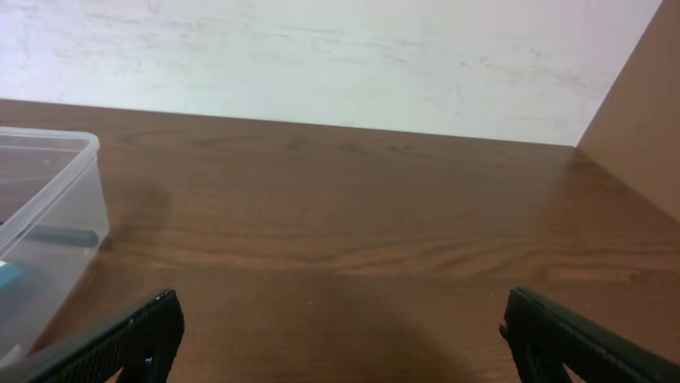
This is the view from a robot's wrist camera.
Prompt: Please say distance from gripper finger tip until the box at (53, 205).
a: 19 inches b: 9 inches c: 5 inches d: 2 inches
Response: b: 9 inches

